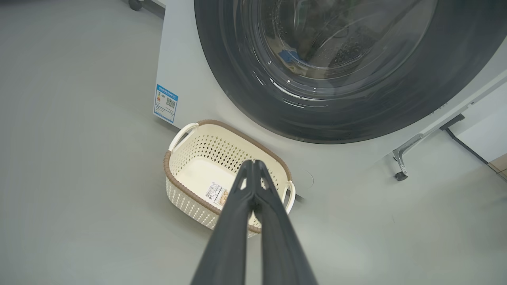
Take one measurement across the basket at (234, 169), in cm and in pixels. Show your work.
True size ≈ 24.5 cm
Endpoints: (202, 224), (253, 139)
Size in pixels = √((253 - 202)² + (224 - 139)²) = 99 px
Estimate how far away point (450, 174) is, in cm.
149.6
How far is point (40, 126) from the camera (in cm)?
46.1
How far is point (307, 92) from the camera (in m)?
0.430
